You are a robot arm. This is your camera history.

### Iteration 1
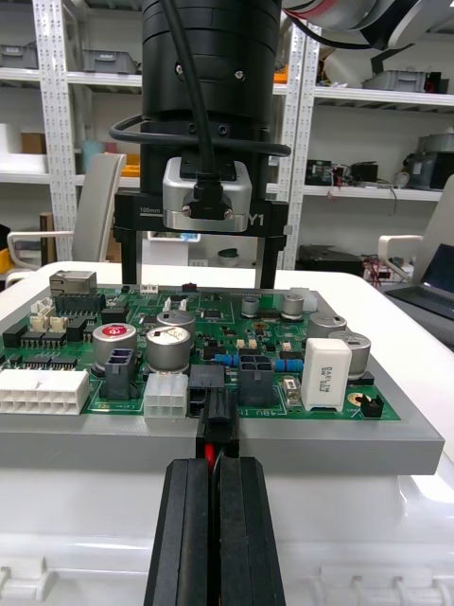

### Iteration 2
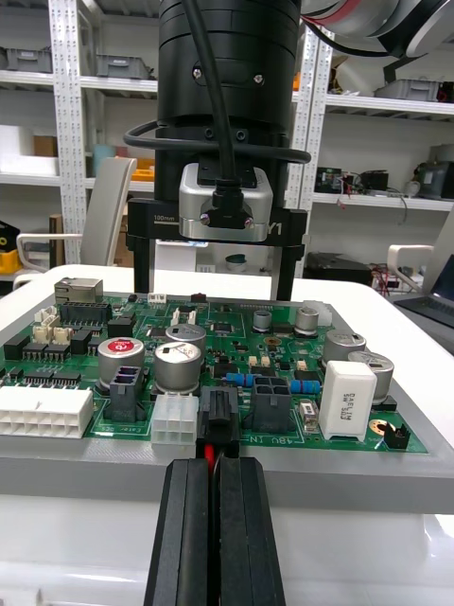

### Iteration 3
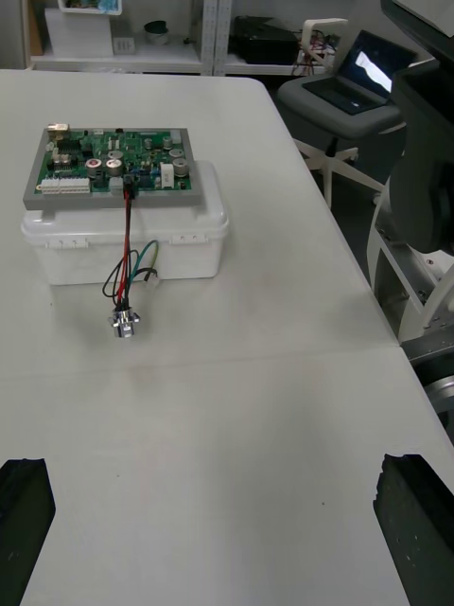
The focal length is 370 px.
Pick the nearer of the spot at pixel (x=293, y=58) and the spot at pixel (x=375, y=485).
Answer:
In this photo, of the spot at pixel (x=293, y=58) and the spot at pixel (x=375, y=485), the one closer to the camera is the spot at pixel (x=375, y=485).
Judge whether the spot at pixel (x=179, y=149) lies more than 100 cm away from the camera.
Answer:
no
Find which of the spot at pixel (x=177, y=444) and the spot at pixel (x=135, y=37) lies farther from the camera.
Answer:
Checking the spot at pixel (x=177, y=444) against the spot at pixel (x=135, y=37), the farther from the camera turns out to be the spot at pixel (x=135, y=37).
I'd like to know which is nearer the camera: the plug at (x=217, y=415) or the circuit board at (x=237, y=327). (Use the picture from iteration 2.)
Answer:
Comparing how far the plug at (x=217, y=415) and the circuit board at (x=237, y=327) are from the camera, the nearer is the plug.
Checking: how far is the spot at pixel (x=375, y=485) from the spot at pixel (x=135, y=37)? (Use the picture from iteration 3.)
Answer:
The estimated distance from the spot at pixel (x=135, y=37) to the spot at pixel (x=375, y=485) is 353.9 cm.
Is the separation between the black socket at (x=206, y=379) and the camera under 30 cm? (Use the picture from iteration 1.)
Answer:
yes
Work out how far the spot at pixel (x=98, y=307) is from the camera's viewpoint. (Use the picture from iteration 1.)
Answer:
The spot at pixel (x=98, y=307) has a depth from the camera of 21.6 cm.
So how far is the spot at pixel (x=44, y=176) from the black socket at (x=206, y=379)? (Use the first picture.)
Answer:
The segment joining the spot at pixel (x=44, y=176) and the black socket at (x=206, y=379) has a length of 273.4 cm.
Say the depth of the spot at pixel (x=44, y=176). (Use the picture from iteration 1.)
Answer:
The distance between the lens and the spot at pixel (x=44, y=176) is 244.3 cm.
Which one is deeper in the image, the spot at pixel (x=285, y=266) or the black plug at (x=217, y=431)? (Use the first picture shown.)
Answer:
From the camera's viewpoint, the farther of the black plug at (x=217, y=431) and the spot at pixel (x=285, y=266) is the spot at pixel (x=285, y=266).
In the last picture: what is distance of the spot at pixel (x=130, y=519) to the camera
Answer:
In camera coordinates, the spot at pixel (x=130, y=519) has a depth of 34.6 cm.
